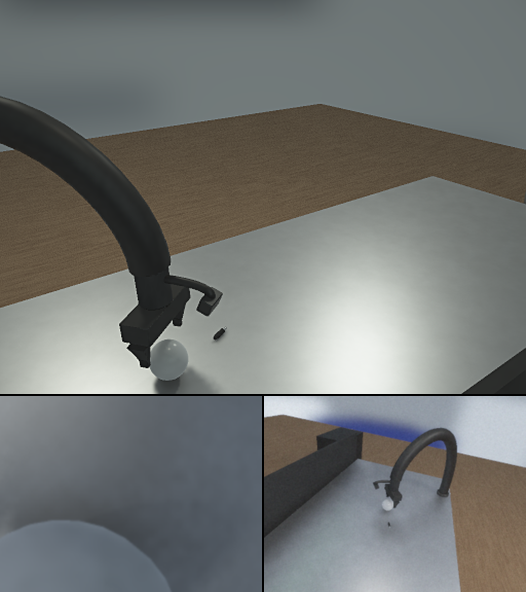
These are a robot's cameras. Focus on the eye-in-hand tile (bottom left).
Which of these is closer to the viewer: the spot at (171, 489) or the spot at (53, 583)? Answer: The spot at (53, 583)
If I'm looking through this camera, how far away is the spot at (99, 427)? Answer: 15.5 cm
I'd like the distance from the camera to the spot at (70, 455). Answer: 15.6 cm
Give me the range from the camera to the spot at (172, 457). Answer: 15.9 cm
